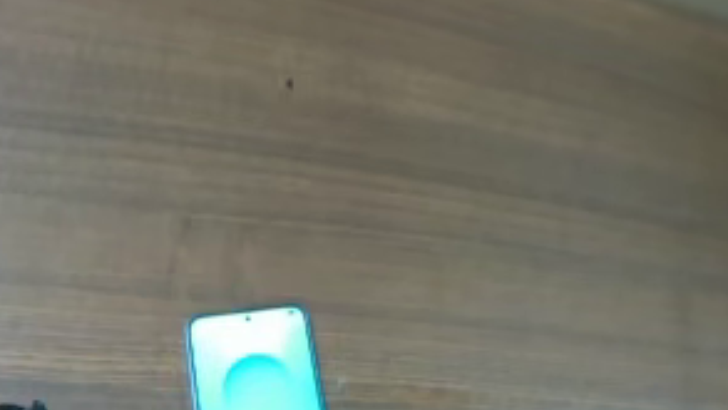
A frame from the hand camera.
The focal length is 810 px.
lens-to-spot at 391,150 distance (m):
0.562
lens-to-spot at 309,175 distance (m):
0.532
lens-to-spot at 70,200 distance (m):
0.474
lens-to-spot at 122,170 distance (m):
0.491
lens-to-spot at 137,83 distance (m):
0.516
